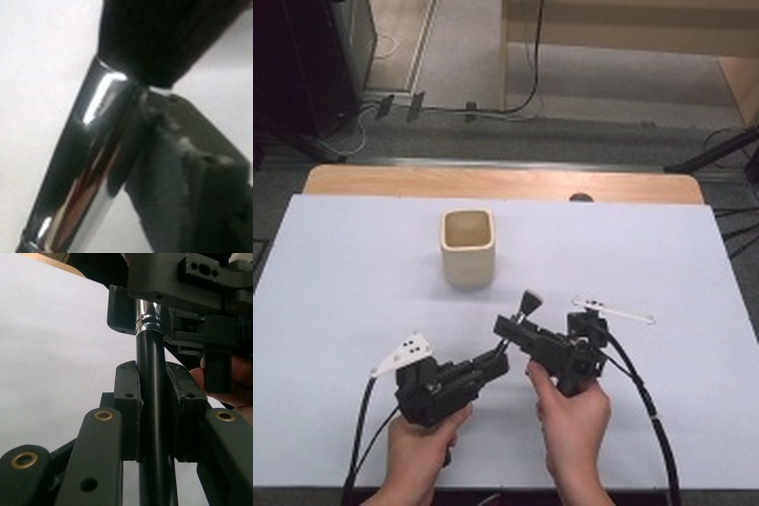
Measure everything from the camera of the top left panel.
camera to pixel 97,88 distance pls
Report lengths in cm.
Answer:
8 centimeters.
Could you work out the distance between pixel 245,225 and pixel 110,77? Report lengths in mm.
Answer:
31 millimeters.
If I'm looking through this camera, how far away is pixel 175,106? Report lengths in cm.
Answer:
10 centimeters.
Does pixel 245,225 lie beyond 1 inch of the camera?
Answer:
Yep.
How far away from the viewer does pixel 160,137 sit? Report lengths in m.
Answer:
0.09 meters.
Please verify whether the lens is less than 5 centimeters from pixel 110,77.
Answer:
Nope.
